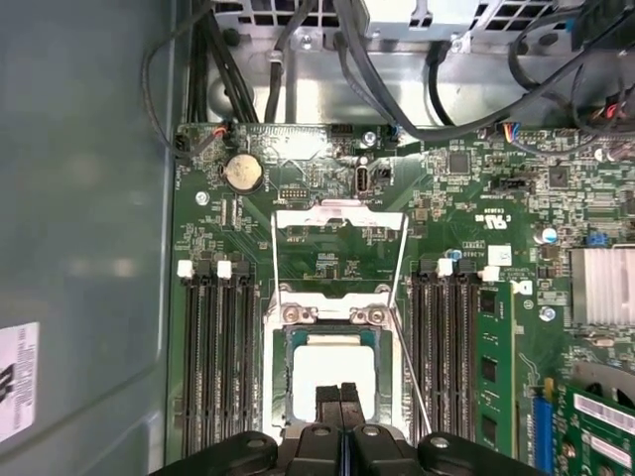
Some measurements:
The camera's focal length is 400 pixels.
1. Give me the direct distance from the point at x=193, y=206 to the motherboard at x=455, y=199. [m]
A straight line from the point at x=193, y=206 to the motherboard at x=455, y=199 would be 0.149 m long.
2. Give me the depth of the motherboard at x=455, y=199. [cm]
From the viewpoint of this photo, the motherboard at x=455, y=199 is 22.4 cm away.
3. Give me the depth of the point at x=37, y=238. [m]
The point at x=37, y=238 appears at a camera distance of 0.116 m.
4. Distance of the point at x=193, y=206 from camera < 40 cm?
Yes
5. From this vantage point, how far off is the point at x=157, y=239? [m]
The range from the camera to the point at x=157, y=239 is 0.206 m.
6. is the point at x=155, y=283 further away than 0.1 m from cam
Yes
